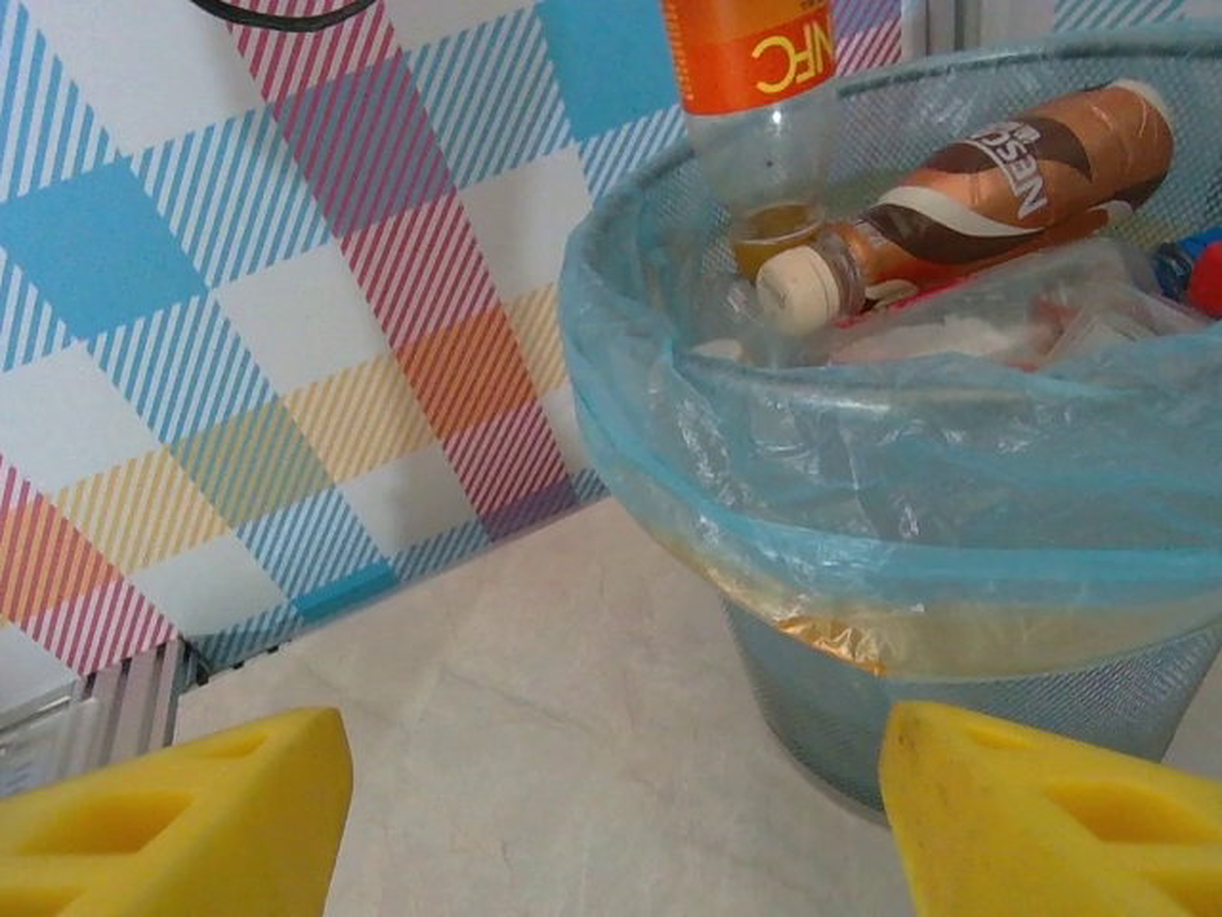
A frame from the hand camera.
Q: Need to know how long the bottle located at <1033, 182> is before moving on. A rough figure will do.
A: 7 inches
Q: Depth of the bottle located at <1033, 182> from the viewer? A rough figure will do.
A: 11 inches
